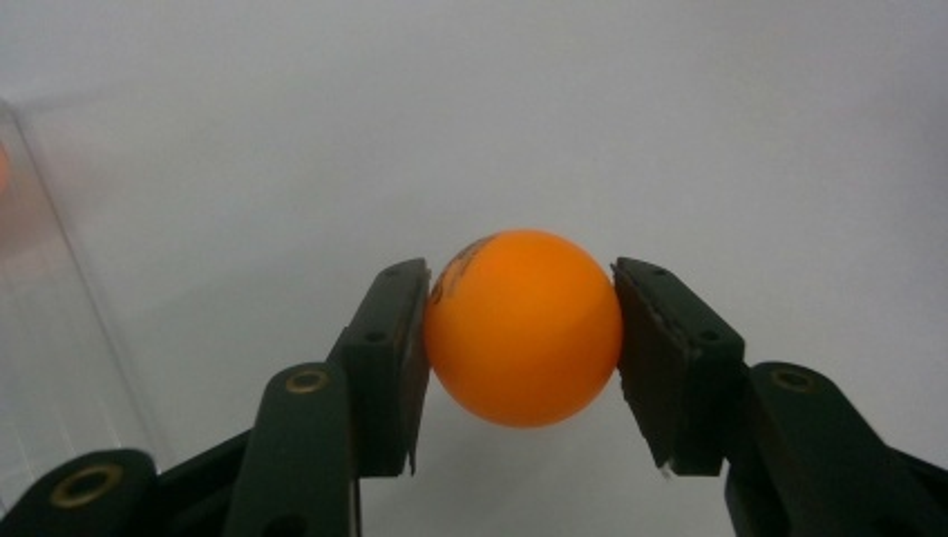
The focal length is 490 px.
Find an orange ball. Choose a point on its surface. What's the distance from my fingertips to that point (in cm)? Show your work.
Where the fingertips would meet: at (515, 300), depth ~ 11.4 cm
Orange ball: at (522, 327), depth ~ 8.0 cm
Ahead = object depth - fingertip depth = 8.0 - 11.4 = -3.4 cm
Right of the fingertips ~ -0.2 cm
Down from the fingertips ~ 0.2 cm
Distance = sqrt(ahead**2 + right**2 + down**2) = sqrt((-3.4)**2 + (-0.2)**2 + 0.2**2) = 3.4 cm
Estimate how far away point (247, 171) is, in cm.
18.2
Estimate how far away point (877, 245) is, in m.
0.234
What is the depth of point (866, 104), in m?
0.273
